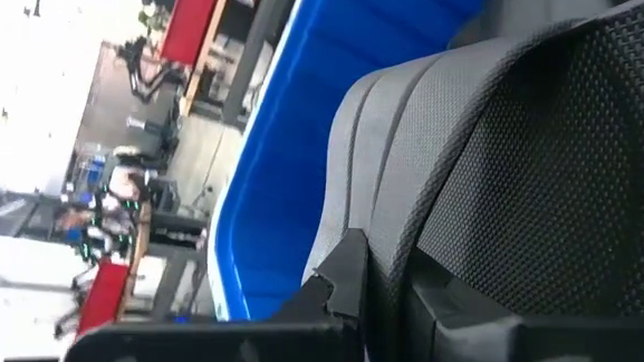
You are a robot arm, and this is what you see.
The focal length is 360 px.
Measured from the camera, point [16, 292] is 136 in away.
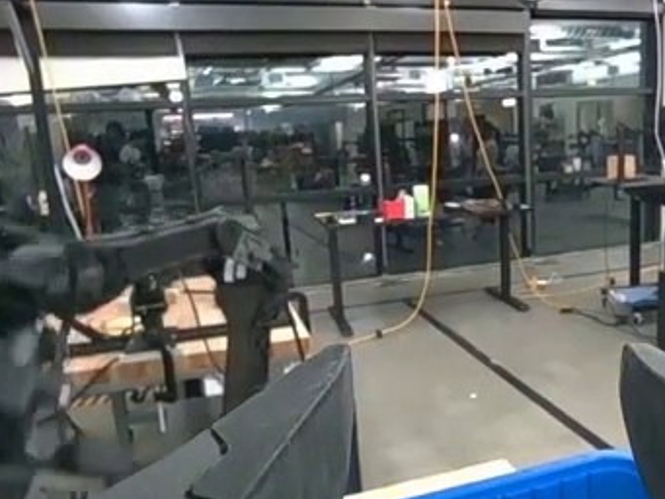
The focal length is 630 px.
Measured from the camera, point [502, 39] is 214 in away.
